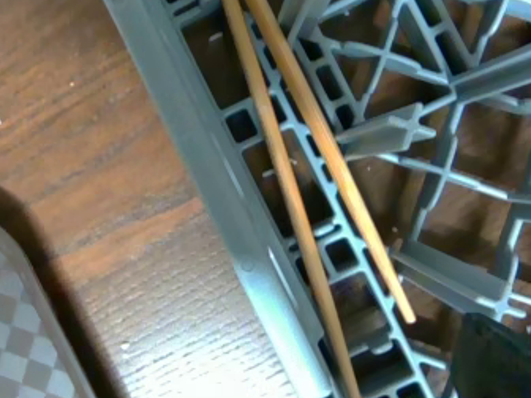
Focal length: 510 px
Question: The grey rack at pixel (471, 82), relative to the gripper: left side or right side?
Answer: right

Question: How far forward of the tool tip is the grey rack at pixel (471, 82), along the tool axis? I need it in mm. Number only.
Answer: 124

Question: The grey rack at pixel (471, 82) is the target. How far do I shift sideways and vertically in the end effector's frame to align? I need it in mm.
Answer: 108 right, 21 up

